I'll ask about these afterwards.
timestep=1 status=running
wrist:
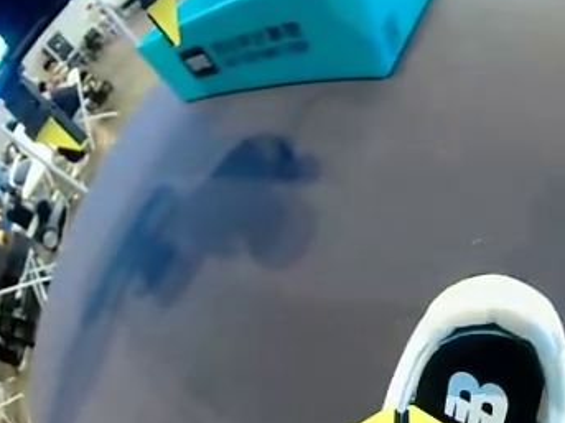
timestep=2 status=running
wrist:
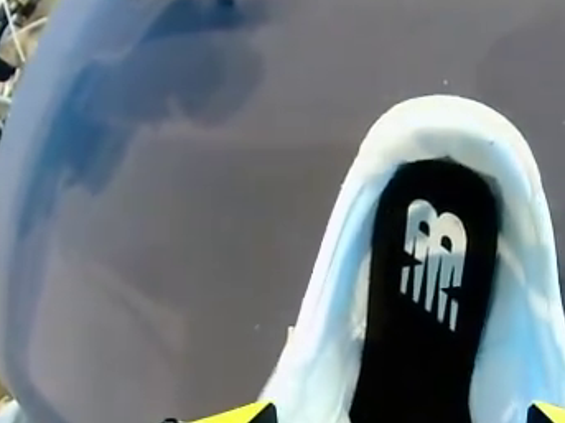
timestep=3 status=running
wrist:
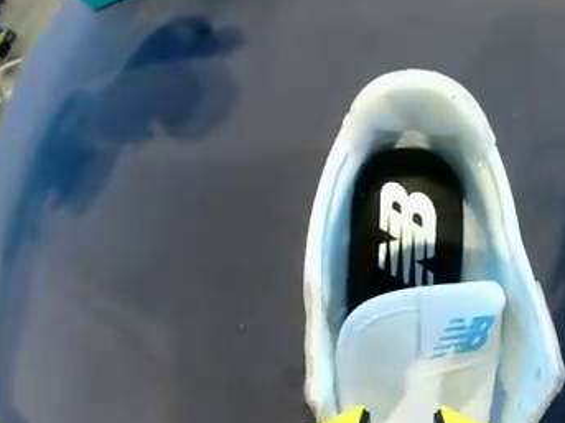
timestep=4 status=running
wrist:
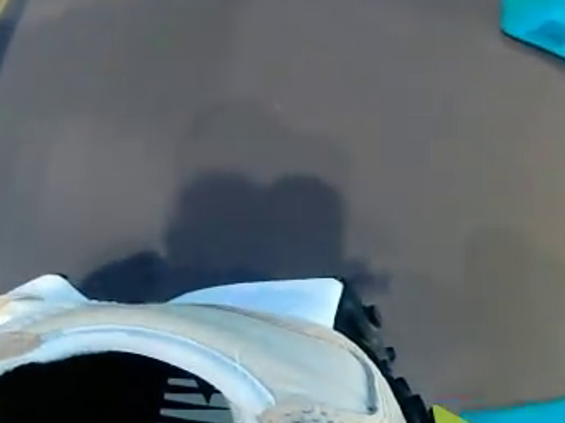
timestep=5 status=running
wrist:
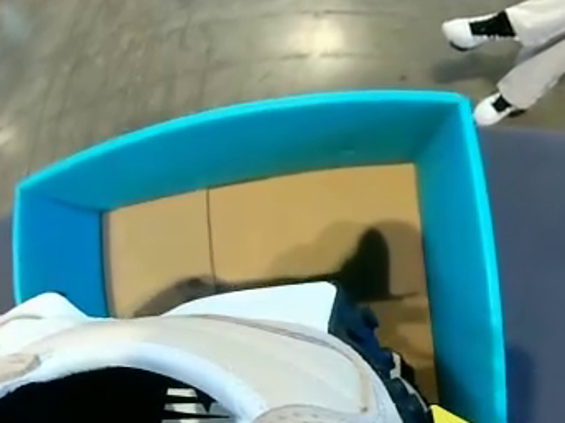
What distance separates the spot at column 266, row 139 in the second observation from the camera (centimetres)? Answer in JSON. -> {"estimate_cm": 23.5}
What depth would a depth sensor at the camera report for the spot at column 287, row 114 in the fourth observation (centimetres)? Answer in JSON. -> {"estimate_cm": 28.0}
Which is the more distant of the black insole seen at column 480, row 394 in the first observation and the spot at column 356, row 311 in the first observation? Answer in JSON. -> {"estimate": "spot at column 356, row 311 in the first observation"}
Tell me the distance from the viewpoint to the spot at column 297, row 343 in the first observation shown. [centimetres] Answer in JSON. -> {"estimate_cm": 25.2}
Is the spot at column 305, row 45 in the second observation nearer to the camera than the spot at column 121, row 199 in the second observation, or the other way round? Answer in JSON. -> {"estimate": "spot at column 305, row 45 in the second observation"}
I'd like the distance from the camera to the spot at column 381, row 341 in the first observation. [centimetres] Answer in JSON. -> {"estimate_cm": 21.9}
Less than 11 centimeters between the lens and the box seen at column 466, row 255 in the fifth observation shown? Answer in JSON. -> {"estimate": false}
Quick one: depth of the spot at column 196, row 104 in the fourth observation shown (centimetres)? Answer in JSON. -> {"estimate_cm": 28.6}
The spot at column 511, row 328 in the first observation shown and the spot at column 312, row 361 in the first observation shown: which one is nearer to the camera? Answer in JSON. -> {"estimate": "spot at column 511, row 328 in the first observation shown"}
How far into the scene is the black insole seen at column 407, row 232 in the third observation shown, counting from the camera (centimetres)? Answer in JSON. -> {"estimate_cm": 16.0}
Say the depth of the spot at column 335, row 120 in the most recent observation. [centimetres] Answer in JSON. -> {"estimate_cm": 23.5}
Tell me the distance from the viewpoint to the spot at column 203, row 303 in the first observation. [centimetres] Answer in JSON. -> {"estimate_cm": 32.2}
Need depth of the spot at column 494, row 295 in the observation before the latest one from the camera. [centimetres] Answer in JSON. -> {"estimate_cm": 27.6}
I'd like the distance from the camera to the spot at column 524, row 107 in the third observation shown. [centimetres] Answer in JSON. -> {"estimate_cm": 19.8}
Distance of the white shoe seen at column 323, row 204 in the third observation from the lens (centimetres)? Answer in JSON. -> {"estimate_cm": 13.7}
